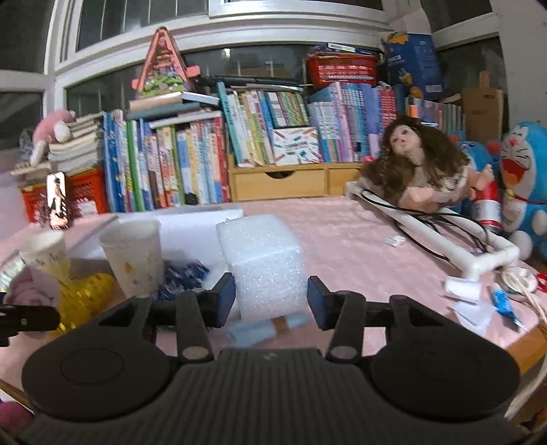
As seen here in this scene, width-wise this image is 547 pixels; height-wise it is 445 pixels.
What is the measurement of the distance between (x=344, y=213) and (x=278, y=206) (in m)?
0.156

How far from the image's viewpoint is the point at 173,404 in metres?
0.038

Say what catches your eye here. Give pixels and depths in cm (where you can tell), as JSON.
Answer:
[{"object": "blue plush toy", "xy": [523, 191]}, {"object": "doll", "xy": [417, 167], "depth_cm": 41.1}, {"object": "white foam block", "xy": [265, 263], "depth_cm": 12.9}]

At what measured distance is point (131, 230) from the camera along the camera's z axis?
0.900 ft

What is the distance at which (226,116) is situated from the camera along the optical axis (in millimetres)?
630

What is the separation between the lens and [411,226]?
0.361 m

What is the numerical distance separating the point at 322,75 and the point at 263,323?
66.4cm

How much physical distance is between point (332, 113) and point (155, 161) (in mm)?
495

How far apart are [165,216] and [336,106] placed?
1.662 feet

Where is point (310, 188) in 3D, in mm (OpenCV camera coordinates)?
(103, -79, 654)

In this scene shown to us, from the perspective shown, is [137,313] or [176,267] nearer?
[137,313]

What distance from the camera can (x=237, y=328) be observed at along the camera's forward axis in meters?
0.221

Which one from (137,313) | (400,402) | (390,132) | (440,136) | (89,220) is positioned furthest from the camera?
(89,220)

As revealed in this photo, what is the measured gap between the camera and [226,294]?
108 mm

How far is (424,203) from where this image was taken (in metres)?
0.369

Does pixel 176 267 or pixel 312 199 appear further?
pixel 312 199

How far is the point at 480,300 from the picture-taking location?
0.205 meters

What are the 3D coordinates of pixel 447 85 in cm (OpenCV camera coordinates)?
(56.2, -42.5, 58.7)
